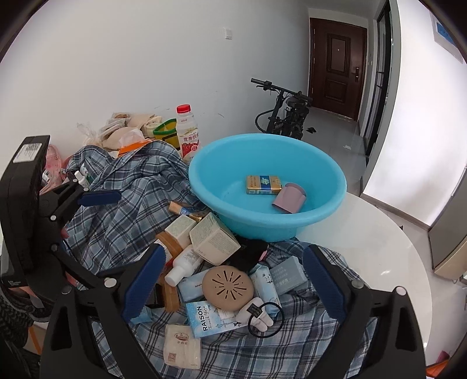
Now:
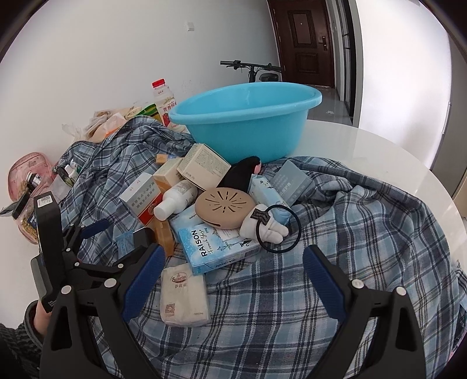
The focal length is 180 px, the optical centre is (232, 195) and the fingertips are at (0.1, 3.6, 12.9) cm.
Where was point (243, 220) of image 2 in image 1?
[240, 309]
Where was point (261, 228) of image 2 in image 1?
[252, 319]
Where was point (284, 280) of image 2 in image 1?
[260, 351]
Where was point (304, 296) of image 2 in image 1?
[271, 364]
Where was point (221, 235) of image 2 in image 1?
[220, 314]
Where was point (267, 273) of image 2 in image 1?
[249, 347]
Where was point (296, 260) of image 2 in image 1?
[273, 343]
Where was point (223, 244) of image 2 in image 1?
[220, 322]
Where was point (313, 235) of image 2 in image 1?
[291, 329]
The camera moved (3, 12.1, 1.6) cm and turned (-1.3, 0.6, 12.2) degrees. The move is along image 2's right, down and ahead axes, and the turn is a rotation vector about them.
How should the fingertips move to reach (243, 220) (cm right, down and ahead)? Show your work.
Match in image 1: (240, 309)
Lens distortion: too large to triangulate
Depth by eye ≈ 21.0 cm
Right of the camera = (x − centre x) × depth ÷ focal length = (243 − 232) × 21.0 ÷ 180 = 1.3 cm
Down from the camera = (y − centre y) × depth ÷ focal length = (220 − 195) × 21.0 ÷ 180 = 2.9 cm
From the fingertips = (right, down, depth) − fingertips = (1.3, 2.9, 21.0) − (0.1, 3.6, 12.9) = (1.2, -0.7, 8.1) cm
Is that point where the fingertips would close? no
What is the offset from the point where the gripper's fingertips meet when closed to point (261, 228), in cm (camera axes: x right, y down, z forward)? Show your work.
Match in image 1: (252, 319)
Lens distortion: too large to triangulate
Depth by eye ≈ 19.0 cm
Right of the camera = (x − centre x) × depth ÷ focal length = (261 − 232) × 19.0 ÷ 180 = 3.1 cm
Down from the camera = (y − centre y) × depth ÷ focal length = (228 − 195) × 19.0 ÷ 180 = 3.5 cm
From the fingertips = (right, down, depth) − fingertips = (3.1, 3.5, 19.0) − (0.1, 3.6, 12.9) = (3.0, -0.1, 6.1) cm
Is that point where the fingertips would close? no
